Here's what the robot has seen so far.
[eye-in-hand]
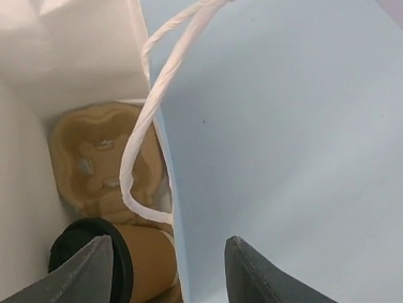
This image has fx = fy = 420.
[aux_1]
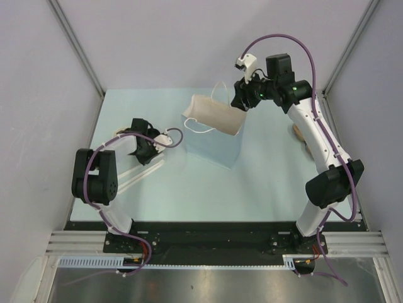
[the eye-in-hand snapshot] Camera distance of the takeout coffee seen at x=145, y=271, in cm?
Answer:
33.2 centimeters.
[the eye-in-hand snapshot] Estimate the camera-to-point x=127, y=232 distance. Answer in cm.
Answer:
Around 33.5 centimeters.
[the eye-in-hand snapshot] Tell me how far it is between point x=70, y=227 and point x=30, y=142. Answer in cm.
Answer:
Close to 8.2 centimeters.
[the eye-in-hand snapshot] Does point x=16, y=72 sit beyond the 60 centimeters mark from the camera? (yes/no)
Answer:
No.
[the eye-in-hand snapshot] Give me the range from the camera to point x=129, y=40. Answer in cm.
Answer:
It's 29.5 centimeters away.
